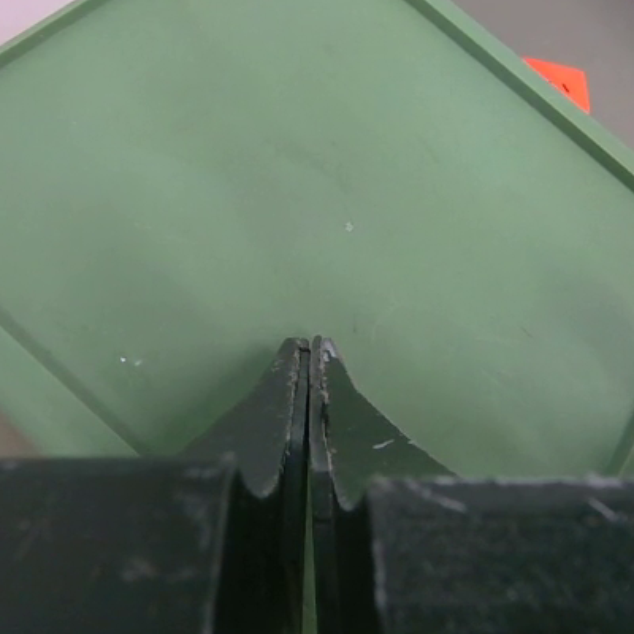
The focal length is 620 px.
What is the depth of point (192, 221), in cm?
15.2
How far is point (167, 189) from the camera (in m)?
0.153
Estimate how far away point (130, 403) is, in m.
0.133
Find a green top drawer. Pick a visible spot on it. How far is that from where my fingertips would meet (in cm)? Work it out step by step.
Where the fingertips would meet: pixel (310, 355), depth ≈ 14.9 cm
Green top drawer: pixel (260, 143), depth ≈ 16.4 cm
Ahead = object depth - fingertip depth = 16.4 - 14.9 = 1.5 cm
Right of the fingertips ≈ -1.3 cm
Down from the fingertips ≈ -5.4 cm
Straight-line distance = sqrt(ahead^2 + right^2 + down^2) = sqrt(1.5^2 + (-1.3)^2 + (-5.4)^2) = 5.8 cm
